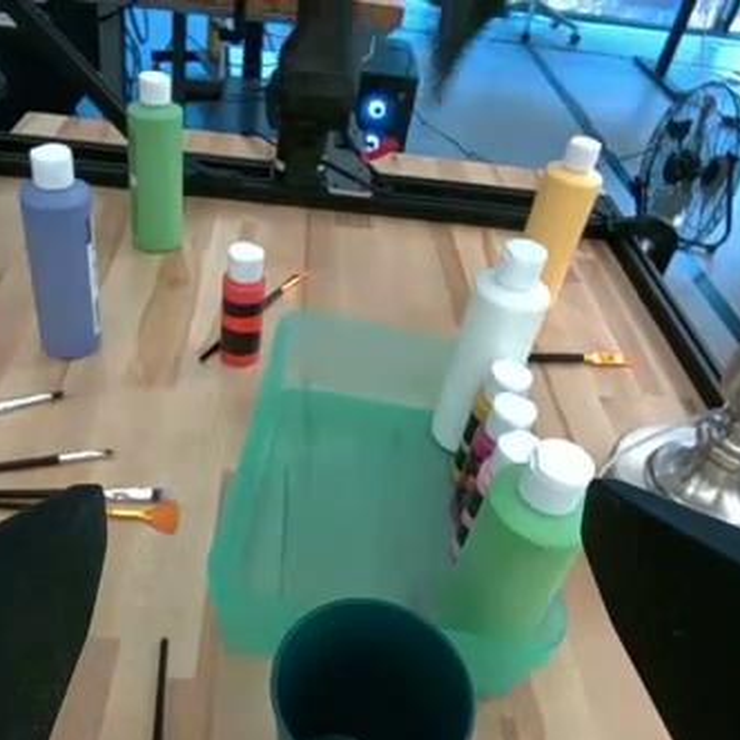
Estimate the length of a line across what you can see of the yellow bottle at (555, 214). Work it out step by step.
Real size ≈ 4.9 cm
Endpoints: (533, 205), (584, 226)
Apparent size = √((584 − 533)² + (226 − 205)²) = 55 px
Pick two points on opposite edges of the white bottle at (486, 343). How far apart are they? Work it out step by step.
Real size ≈ 4.5 cm
Endpoints: (460, 333), (524, 359)
Apparent size = √((524 − 460)² + (359 − 333)²) = 69 px
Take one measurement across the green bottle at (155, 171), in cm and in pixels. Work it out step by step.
Real size ≈ 16.3 cm
Endpoints: (153, 72), (157, 250)
Apparent size = √((157 − 153)² + (250 − 72)²) = 178 px
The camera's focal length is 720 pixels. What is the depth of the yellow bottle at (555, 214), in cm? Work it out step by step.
Depth = focal length × real size ÷ apparent size = 720 × 4.9 ÷ 55 = 64.1 cm
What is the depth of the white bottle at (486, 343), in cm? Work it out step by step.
Depth = focal length × real size ÷ apparent size = 720 × 4.5 ÷ 69 = 47.0 cm
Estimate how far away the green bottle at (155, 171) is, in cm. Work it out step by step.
Depth = focal length × real size ÷ apparent size = 720 × 16.3 ÷ 178 = 65.9 cm
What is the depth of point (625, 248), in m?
0.806
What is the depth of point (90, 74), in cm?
74.3
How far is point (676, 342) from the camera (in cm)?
67.9
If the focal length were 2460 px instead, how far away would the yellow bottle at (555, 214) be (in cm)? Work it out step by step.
Depth = focal length × real size ÷ apparent size = 2460 × 4.9 ÷ 55 = 219.2 cm
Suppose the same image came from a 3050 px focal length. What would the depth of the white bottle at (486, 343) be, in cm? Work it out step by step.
Depth = focal length × real size ÷ apparent size = 3050 × 4.5 ÷ 69 = 198.9 cm
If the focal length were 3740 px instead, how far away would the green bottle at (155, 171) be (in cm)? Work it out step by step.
Depth = focal length × real size ÷ apparent size = 3740 × 16.3 ÷ 178 = 342.5 cm
